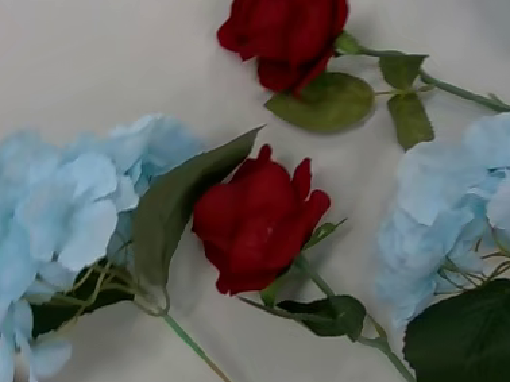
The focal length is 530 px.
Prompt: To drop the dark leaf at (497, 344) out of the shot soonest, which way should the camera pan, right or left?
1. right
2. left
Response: 2

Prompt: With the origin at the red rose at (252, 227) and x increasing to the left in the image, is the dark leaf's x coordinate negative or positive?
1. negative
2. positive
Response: 1

